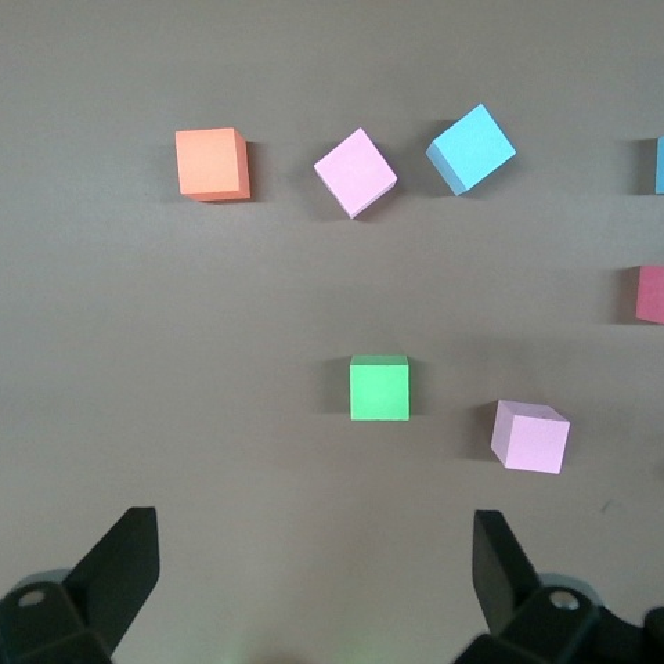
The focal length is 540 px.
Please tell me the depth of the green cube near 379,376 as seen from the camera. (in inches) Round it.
Measured from the camera, the green cube near 379,376 is 22 inches away.
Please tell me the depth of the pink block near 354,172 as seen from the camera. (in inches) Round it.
Measured from the camera, the pink block near 354,172 is 21 inches away.
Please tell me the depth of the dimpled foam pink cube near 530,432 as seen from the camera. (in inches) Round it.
Measured from the camera, the dimpled foam pink cube near 530,432 is 22 inches away.
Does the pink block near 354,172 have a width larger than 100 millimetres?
no
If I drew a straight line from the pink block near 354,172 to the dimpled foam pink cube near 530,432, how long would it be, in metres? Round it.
Going straight from the pink block near 354,172 to the dimpled foam pink cube near 530,432 covers 0.33 metres.
